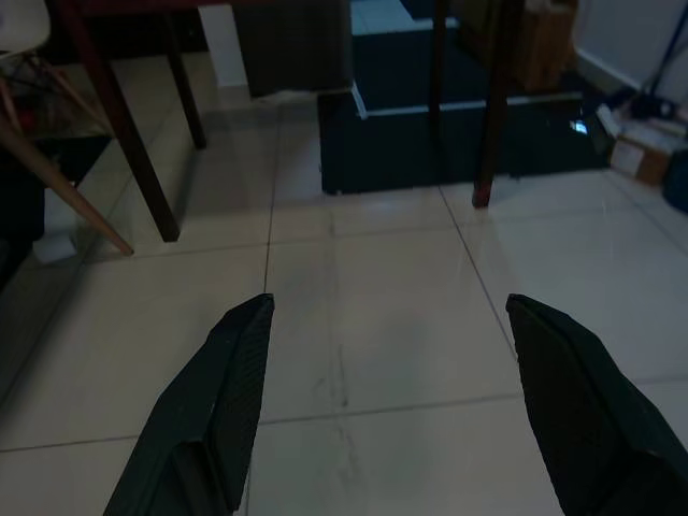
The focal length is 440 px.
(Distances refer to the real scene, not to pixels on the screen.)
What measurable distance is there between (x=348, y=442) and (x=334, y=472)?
5.6cm

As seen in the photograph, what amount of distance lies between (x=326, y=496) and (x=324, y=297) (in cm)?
42.8

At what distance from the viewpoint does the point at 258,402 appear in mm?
95

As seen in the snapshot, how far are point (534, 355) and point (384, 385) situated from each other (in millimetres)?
787

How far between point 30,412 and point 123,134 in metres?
0.616

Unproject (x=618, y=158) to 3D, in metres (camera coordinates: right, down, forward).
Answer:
(0.829, -0.277, 1.305)

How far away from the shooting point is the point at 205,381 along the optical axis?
77 millimetres

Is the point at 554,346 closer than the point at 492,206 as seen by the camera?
Yes

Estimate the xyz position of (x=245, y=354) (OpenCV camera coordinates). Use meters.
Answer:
(-0.020, 0.021, 0.087)

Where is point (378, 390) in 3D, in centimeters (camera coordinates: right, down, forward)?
(6.7, 27.1, 83.6)

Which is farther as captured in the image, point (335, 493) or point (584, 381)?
point (335, 493)

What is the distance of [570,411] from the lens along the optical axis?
8.1cm

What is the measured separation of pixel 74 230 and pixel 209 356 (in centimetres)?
141.7

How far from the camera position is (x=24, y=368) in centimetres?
92.8

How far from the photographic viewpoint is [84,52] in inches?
34.99

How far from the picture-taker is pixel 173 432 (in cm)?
6.7

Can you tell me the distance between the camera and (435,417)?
0.790m

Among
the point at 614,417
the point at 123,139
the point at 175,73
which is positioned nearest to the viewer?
the point at 614,417

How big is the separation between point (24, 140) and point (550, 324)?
112.7 cm

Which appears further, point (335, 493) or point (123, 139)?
point (123, 139)

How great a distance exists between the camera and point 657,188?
1.242m

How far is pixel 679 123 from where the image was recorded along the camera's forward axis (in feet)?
4.529

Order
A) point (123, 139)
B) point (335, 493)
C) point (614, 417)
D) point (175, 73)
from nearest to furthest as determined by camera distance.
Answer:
point (614, 417) → point (335, 493) → point (123, 139) → point (175, 73)
